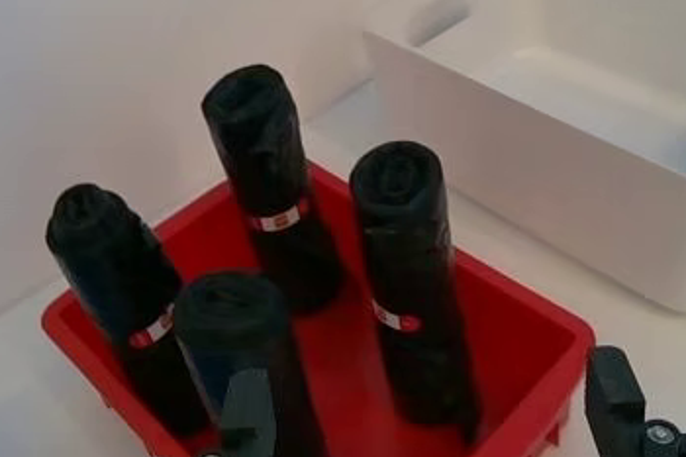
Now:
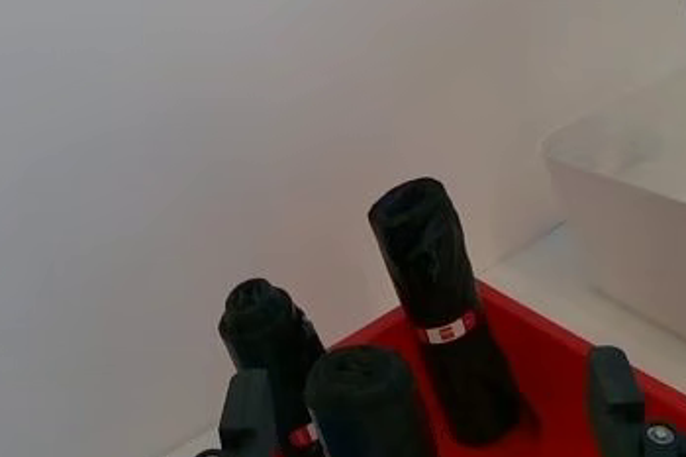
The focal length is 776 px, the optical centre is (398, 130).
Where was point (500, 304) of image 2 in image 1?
[326, 183]
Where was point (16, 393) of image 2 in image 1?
out of view
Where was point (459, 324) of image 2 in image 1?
[294, 211]
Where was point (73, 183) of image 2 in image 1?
out of view
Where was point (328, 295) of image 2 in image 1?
[135, 165]
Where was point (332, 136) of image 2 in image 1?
out of view
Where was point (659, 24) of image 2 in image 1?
out of view
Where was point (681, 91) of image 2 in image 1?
out of view
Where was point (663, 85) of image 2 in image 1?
out of view
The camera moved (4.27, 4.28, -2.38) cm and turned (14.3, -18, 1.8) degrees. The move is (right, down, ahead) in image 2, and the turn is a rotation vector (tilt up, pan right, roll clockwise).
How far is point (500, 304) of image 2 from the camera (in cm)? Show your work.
Same point in image 1: (326, 183)
Lens distortion: small
With the camera's turn undone = (326, 183) rotated by (-14.3, 18, -1.8) degrees = (582, 389)
Parallax in y = 389 − 304 = 85 px
Pixels from centre = 389 − 130 = 259 px
Depth = (focal length × move down − pixels from centre × move ahead) ÷ parallax = (776 × 4.28 − 259 × (-2.38)) ÷ 85 = (3321.28 − (-616.42)) ÷ 85 = 3937.7 ÷ 85 = 46.3 cm
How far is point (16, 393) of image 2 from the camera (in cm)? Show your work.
Same point in image 1: out of view, so can't triangulate
Estimated depth ≈ 46.4 cm
